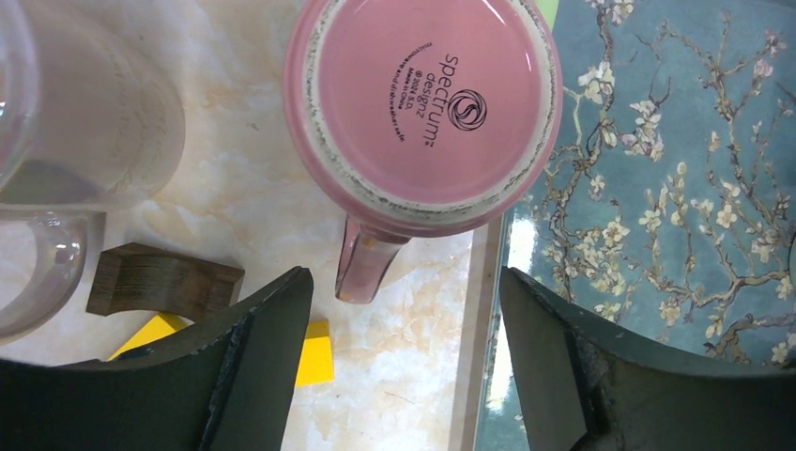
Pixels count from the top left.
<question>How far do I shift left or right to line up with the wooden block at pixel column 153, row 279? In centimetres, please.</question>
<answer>left: 12.6</answer>
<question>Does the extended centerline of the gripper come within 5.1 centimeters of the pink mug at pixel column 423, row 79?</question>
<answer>no</answer>
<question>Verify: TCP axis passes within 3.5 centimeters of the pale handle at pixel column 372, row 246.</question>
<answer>yes</answer>
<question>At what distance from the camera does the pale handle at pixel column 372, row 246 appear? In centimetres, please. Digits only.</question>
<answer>14.8</answer>
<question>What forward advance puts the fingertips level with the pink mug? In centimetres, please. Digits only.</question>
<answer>2.4</answer>
